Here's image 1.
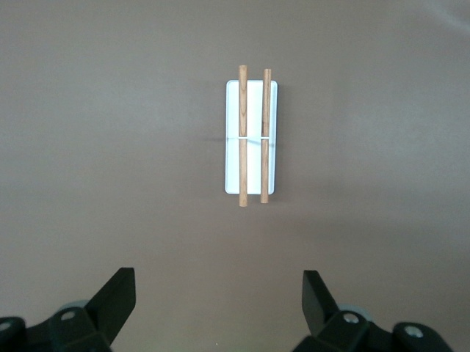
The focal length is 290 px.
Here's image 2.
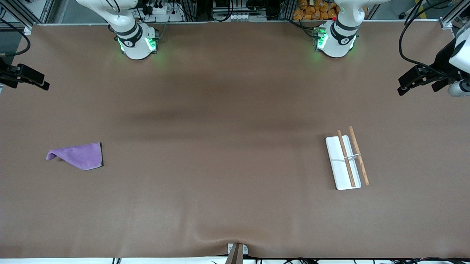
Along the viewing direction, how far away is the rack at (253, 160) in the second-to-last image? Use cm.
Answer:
Approx. 58.0 cm
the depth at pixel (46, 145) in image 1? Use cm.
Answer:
Approx. 63.0 cm
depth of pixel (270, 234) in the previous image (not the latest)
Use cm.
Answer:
Approx. 64.0 cm
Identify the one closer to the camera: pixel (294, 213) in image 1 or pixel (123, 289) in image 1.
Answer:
Pixel (123, 289) in image 1
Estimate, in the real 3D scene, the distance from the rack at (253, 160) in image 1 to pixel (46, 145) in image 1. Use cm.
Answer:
Approx. 46.5 cm
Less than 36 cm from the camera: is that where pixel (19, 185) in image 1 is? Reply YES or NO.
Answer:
NO
